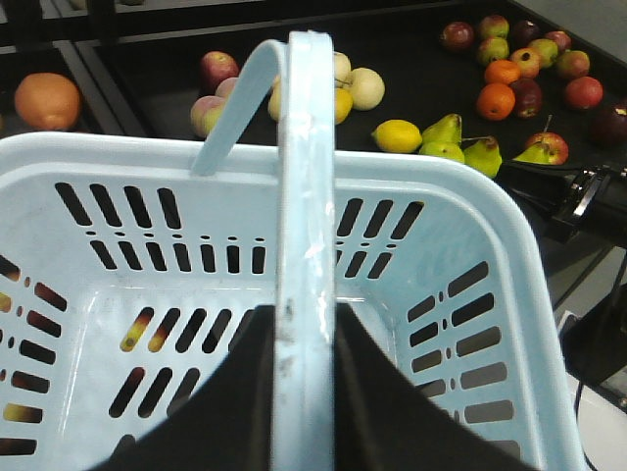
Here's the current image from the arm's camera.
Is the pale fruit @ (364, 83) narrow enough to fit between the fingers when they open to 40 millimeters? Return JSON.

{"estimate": false}

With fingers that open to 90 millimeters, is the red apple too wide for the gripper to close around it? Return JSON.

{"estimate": false}

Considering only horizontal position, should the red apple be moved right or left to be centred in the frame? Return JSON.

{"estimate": "right"}

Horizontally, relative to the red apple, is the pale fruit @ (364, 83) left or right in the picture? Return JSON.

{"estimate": "right"}

